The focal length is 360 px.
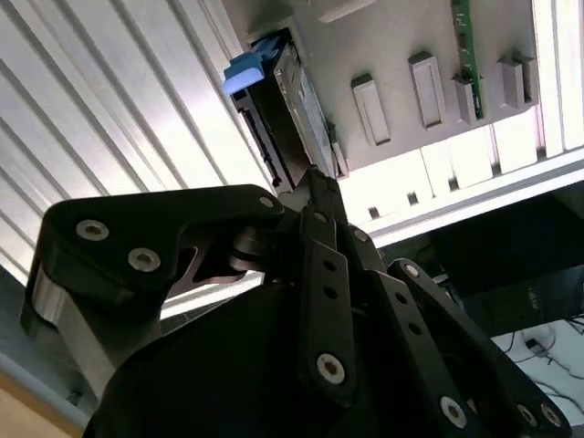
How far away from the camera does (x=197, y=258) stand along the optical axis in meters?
0.100

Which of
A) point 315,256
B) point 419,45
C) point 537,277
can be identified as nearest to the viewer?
point 315,256

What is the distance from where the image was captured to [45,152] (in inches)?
13.34

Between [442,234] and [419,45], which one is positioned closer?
[419,45]

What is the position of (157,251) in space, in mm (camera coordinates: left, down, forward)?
(29, 7, 78)

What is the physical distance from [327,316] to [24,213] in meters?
0.417

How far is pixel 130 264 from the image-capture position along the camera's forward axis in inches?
2.84

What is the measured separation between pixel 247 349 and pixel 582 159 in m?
0.384

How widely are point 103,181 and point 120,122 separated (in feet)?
0.219

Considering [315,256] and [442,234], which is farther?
[442,234]

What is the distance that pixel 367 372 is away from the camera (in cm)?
7.7

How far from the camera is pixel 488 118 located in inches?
11.87

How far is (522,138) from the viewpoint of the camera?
31.7 cm

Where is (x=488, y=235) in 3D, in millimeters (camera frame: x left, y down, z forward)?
(-657, 63, 1195)

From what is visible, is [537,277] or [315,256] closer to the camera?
[315,256]

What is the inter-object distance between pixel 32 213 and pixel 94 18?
21.7 centimetres

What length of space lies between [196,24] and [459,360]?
28.7 cm

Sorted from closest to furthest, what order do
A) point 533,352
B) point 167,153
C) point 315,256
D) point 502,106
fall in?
point 315,256
point 502,106
point 167,153
point 533,352

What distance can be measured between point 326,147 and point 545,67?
0.201m

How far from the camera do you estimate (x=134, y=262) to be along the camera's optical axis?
7.3 centimetres

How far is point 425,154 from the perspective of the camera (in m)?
0.329

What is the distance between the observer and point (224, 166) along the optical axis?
34.2cm

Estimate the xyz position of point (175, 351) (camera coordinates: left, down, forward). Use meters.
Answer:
(0.020, 0.024, 0.063)
